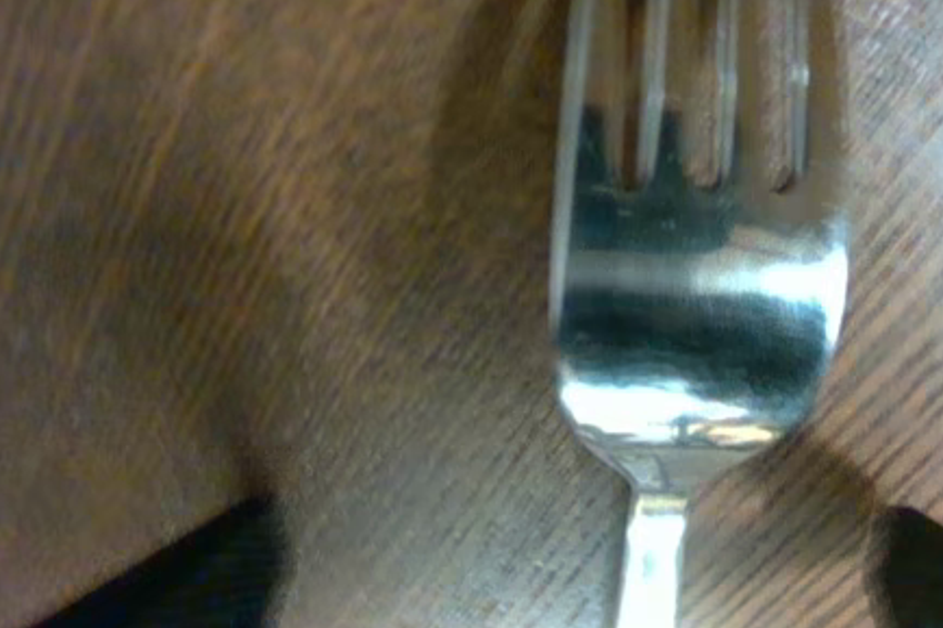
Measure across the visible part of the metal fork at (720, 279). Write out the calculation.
Real size ≈ 2.8 cm
Edge pixels: (552, 279), (846, 279)
Size in the image = 846 - 552 = 294 px
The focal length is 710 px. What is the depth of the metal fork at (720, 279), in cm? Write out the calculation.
Distance = focal length * real size / size in the image = 710 * 2.8 / 294 = 6.8 cm
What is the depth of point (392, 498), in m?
0.094
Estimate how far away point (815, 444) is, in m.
0.092
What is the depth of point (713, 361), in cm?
6.8
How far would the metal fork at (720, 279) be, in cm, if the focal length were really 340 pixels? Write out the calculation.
Distance = focal length * real size / size in the image = 340 * 2.8 / 294 = 3.2 cm
